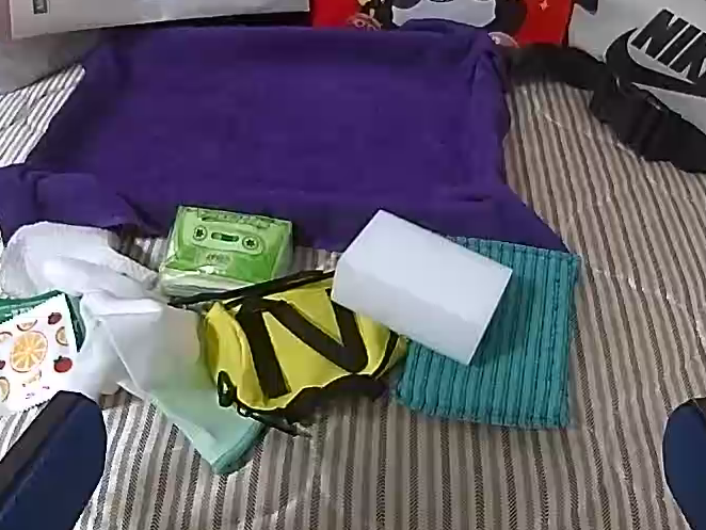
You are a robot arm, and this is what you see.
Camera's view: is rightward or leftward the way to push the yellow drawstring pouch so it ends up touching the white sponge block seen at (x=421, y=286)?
Rightward
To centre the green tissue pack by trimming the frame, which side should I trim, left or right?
Right
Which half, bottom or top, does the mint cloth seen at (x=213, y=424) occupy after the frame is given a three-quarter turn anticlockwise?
Top
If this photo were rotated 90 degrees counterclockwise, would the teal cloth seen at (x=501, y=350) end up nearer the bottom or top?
Top
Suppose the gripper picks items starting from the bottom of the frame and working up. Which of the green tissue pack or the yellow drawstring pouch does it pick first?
The yellow drawstring pouch
